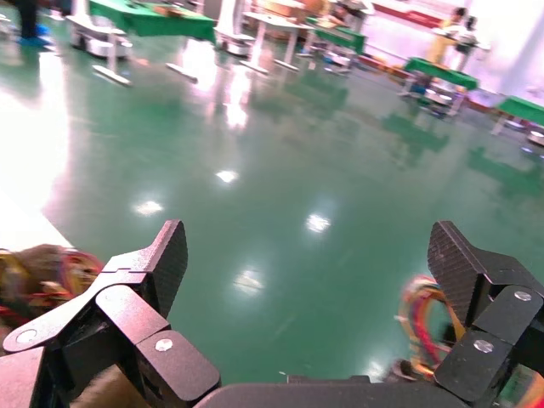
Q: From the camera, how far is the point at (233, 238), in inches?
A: Roughly 75.4 inches.
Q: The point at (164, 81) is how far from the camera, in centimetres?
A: Around 370.5 centimetres.
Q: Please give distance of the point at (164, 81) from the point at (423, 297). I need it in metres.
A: That's roughly 3.791 metres.
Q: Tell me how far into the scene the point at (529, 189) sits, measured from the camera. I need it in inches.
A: About 130.5 inches from the camera.
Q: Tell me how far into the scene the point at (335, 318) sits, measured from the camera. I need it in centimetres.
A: The camera is 159.4 centimetres from the point at (335, 318).
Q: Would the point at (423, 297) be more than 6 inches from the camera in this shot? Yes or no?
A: Yes.
